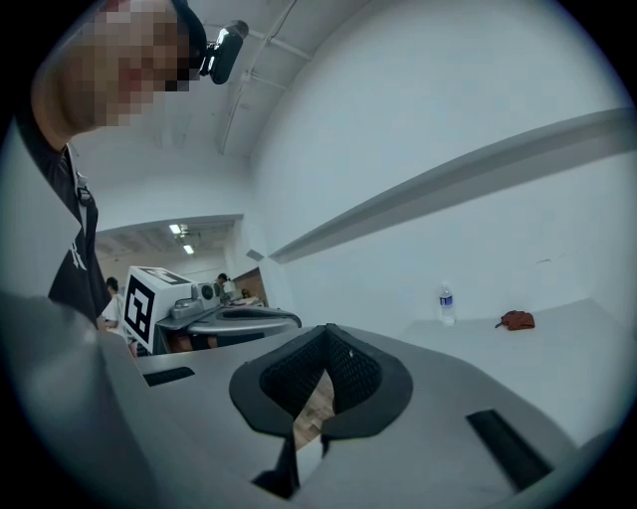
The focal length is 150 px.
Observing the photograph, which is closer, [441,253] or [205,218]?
[441,253]

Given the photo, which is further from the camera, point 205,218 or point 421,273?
point 205,218

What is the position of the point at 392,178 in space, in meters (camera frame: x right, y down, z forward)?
(0.301, -0.307, 0.561)

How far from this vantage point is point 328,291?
1.194 m

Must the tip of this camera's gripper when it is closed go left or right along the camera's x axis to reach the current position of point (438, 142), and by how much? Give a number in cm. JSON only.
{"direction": "right", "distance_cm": 43.6}

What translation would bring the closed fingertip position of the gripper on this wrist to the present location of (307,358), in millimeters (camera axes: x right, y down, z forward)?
(-1, 12, -26)

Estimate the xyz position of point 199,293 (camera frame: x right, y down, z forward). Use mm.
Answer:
(-133, 46, 135)

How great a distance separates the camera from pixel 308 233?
107.5 centimetres

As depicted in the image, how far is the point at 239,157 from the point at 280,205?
131.0cm

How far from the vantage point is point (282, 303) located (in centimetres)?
170.0

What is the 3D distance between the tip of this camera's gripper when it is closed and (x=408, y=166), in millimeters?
658

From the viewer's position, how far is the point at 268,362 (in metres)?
0.061

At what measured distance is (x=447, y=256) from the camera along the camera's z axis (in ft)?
1.820

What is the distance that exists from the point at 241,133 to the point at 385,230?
1.998 metres

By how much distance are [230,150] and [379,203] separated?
2081 millimetres

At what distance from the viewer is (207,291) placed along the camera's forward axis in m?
0.149

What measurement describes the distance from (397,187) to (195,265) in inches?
237.05

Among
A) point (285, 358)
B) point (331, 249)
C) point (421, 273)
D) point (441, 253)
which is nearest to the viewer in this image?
point (285, 358)

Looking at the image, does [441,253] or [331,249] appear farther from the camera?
[331,249]

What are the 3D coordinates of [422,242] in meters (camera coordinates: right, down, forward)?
(0.480, -0.044, 0.633)

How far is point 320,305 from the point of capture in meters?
1.301

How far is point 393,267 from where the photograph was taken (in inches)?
30.09

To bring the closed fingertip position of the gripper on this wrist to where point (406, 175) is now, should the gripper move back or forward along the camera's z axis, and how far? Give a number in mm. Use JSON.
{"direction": "forward", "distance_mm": 408}

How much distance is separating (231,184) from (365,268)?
1.882 metres

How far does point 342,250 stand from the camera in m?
1.016

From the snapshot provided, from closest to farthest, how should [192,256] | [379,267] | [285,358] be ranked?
[285,358] < [379,267] < [192,256]

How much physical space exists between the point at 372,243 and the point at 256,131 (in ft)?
6.342
